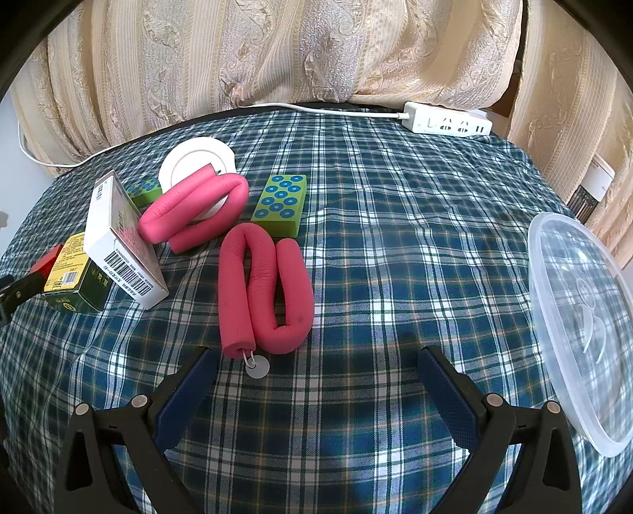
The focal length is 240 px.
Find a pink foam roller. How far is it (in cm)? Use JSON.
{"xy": [247, 313], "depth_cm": 11.0}
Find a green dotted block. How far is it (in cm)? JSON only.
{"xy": [280, 206], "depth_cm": 16.1}
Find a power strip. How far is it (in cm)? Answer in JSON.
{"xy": [425, 118], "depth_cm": 27.9}
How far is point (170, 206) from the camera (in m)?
0.144
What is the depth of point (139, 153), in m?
0.300
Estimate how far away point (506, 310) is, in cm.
12.7
